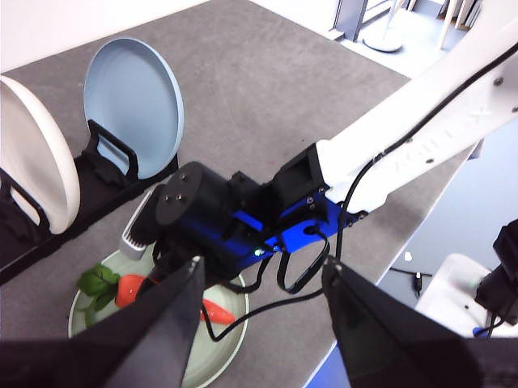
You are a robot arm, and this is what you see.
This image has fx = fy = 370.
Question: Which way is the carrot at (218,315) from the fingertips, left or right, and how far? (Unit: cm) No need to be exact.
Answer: Left: 5 centimetres.

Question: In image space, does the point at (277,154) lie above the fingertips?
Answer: Yes.

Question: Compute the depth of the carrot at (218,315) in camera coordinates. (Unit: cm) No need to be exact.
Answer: 44 centimetres.

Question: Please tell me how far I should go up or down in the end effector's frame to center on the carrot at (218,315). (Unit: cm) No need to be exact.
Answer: Down: 22 centimetres.

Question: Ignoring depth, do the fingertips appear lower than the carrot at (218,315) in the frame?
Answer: No.

